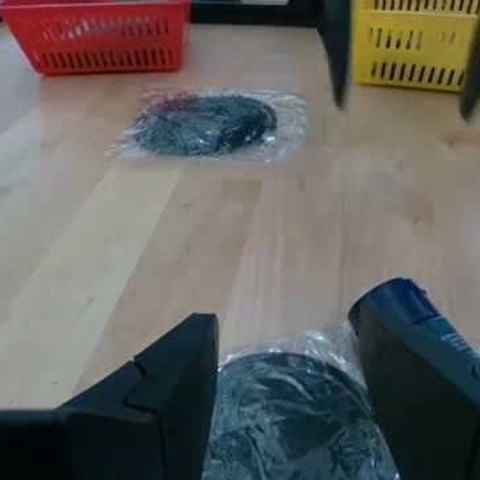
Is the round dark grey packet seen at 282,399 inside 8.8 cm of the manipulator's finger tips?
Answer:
yes
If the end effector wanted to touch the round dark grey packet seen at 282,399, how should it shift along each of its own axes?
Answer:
0.2 cm right / 4.4 cm down / 2.4 cm forward
